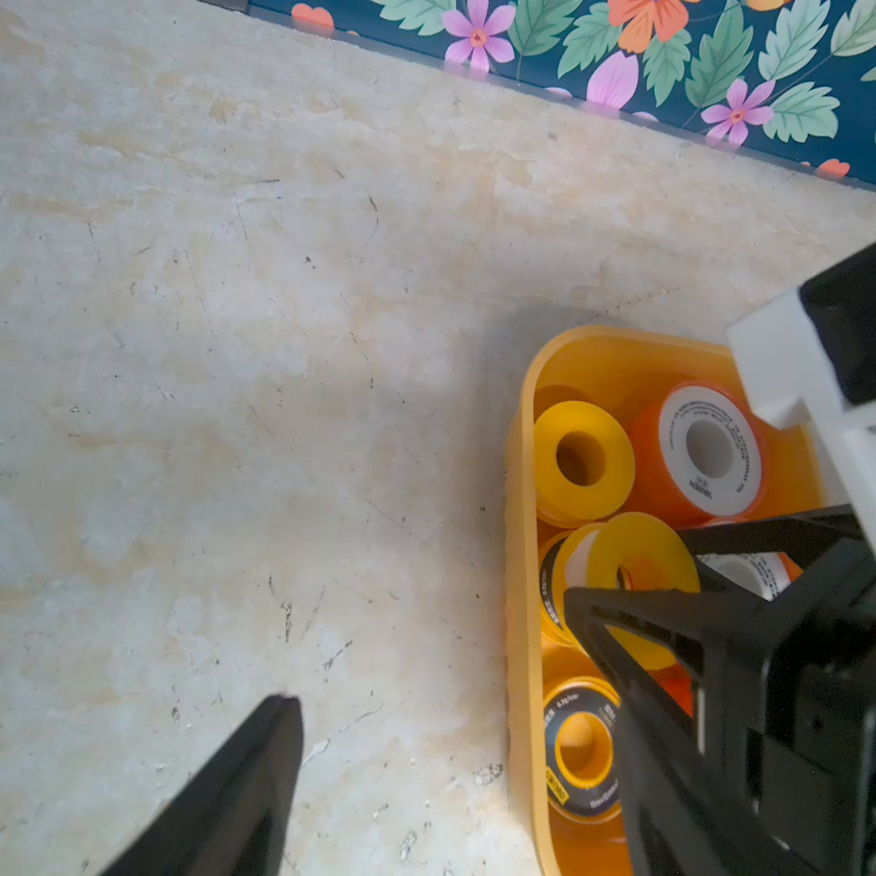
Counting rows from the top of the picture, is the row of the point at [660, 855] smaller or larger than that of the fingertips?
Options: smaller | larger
larger
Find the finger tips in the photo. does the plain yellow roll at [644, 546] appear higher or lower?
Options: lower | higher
higher
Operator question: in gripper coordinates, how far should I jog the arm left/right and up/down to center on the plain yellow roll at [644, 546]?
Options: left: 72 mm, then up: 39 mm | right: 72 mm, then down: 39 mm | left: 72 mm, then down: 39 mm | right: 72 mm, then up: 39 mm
right: 72 mm, then down: 39 mm
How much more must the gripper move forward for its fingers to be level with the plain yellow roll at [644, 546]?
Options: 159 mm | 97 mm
97 mm
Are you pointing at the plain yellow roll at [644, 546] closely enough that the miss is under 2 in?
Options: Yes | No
No
